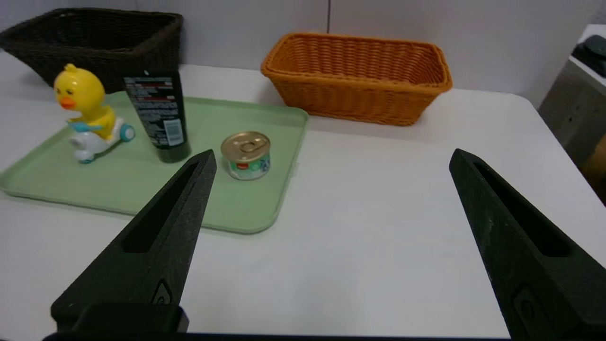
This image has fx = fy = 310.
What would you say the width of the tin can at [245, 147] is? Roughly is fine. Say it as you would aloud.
Six centimetres.
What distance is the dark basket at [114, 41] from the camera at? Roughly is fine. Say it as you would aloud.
Sixty-seven centimetres.
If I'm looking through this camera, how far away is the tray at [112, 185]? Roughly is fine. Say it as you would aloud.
Forty centimetres.
